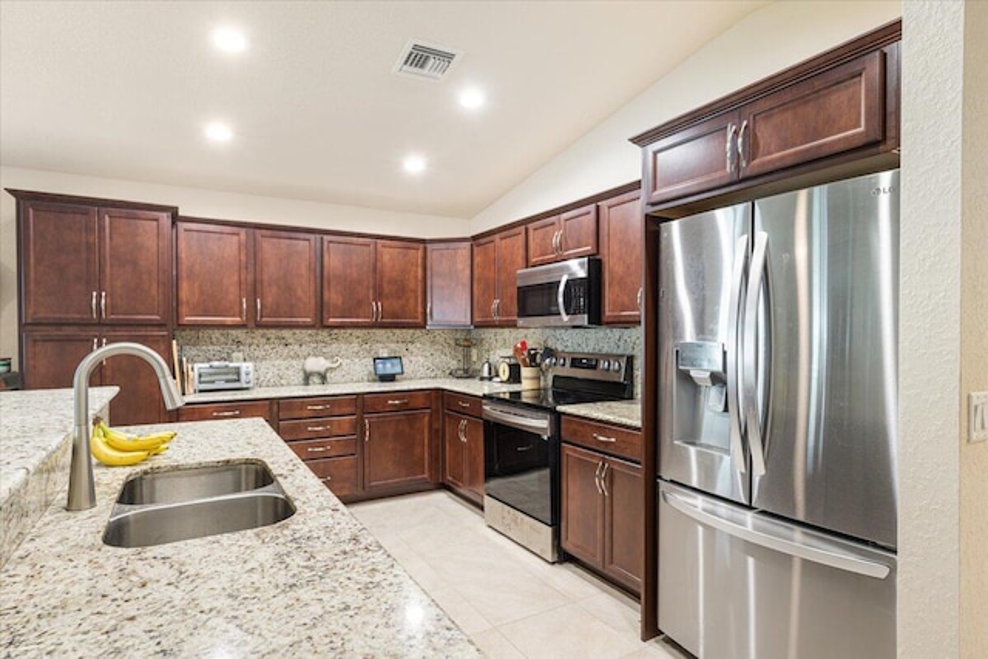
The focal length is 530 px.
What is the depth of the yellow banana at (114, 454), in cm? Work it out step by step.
Endpoints: (92, 430), (148, 459)
Actual span ≈ 20.8 cm
Apparent span = √((148 − 92)² + (459 − 430)²) = 63 px
Distance = focal length × actual span ÷ apparent span = 530 × 20.8 ÷ 63 = 175.0 cm
